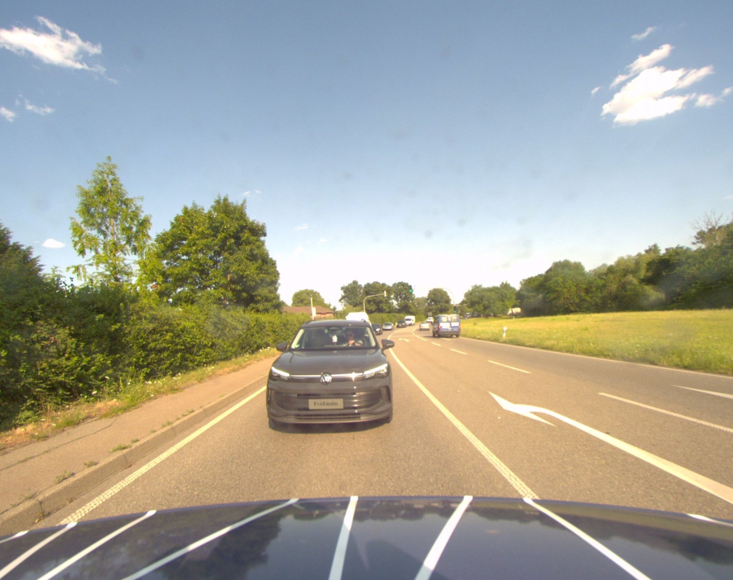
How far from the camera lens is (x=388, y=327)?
5918 centimetres

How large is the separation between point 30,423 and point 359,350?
5477mm

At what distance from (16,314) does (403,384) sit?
7.89 m

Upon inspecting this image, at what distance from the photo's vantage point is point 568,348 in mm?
14684

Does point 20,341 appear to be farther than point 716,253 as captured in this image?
No

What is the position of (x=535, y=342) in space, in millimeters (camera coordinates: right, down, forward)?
(8937, 2846, 18057)

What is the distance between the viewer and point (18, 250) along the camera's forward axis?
1320 cm

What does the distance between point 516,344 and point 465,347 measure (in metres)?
2.84

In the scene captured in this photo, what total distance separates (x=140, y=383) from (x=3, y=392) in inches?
99.4

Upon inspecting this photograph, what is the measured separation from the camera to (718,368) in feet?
28.3

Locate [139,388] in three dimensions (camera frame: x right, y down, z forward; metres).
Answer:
(-4.92, 2.13, 6.92)

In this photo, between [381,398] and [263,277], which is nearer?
[381,398]

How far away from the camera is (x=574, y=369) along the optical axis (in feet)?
33.9

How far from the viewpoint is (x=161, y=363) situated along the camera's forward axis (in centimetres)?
816

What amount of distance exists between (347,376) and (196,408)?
12.2 feet

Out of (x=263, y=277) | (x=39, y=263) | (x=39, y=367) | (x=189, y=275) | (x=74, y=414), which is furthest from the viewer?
(x=263, y=277)

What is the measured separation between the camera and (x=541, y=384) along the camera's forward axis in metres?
8.26

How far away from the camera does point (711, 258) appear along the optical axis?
58504 mm

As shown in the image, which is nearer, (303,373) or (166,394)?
(303,373)

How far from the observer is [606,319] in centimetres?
2987

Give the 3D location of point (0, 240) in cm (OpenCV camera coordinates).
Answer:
(-1381, -182, 1247)

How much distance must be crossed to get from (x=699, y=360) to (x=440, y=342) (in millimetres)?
16096

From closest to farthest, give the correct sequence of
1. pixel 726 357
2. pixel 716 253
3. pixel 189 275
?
pixel 726 357 → pixel 189 275 → pixel 716 253
